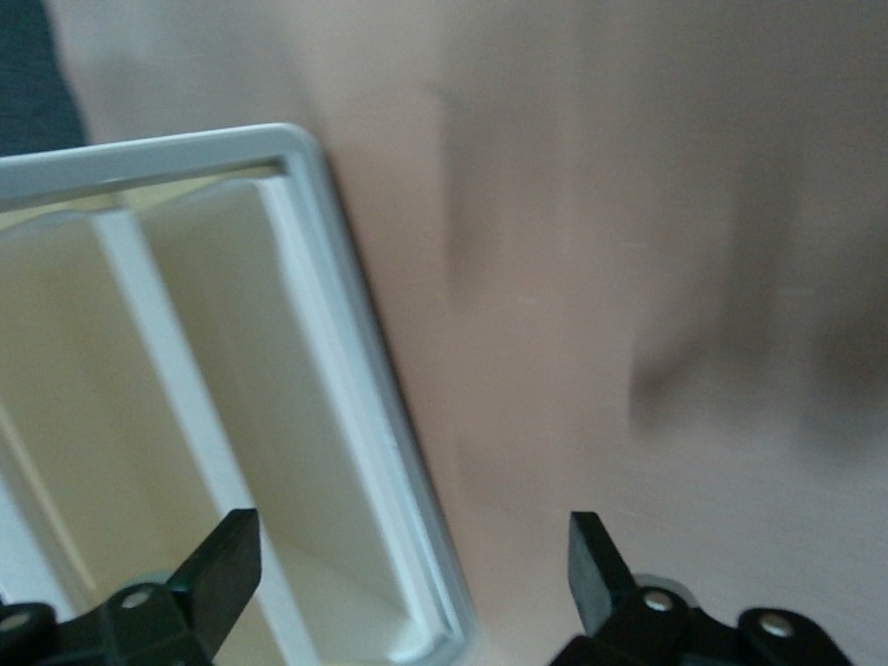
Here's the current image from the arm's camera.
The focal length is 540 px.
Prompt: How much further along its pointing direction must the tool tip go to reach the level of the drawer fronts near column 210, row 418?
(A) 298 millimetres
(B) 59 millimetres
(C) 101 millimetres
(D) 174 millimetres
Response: B

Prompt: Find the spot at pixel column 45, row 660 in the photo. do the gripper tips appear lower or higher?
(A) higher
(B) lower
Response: A

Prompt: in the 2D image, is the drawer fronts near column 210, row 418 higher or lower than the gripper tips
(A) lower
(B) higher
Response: B

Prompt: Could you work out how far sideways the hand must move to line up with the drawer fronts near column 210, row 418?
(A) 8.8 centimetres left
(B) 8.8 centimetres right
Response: A

